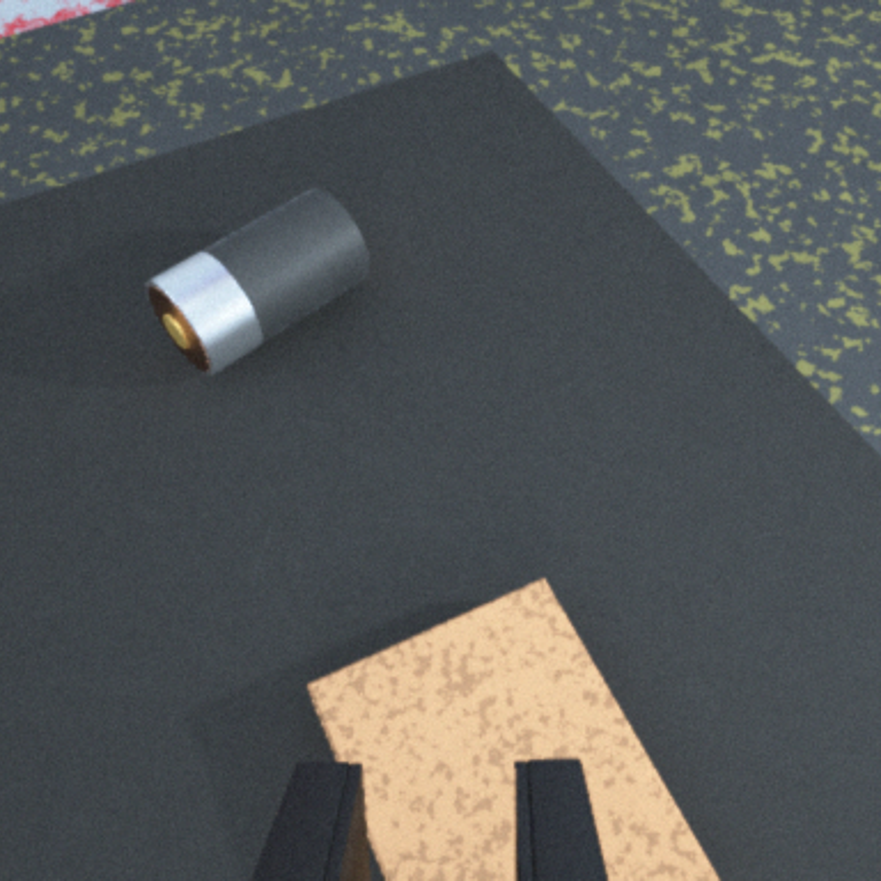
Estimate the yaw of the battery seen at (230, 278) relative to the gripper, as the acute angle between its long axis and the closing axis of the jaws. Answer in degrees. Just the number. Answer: 44
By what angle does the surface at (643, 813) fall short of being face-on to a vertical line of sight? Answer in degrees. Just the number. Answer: 0
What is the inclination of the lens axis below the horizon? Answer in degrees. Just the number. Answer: 56
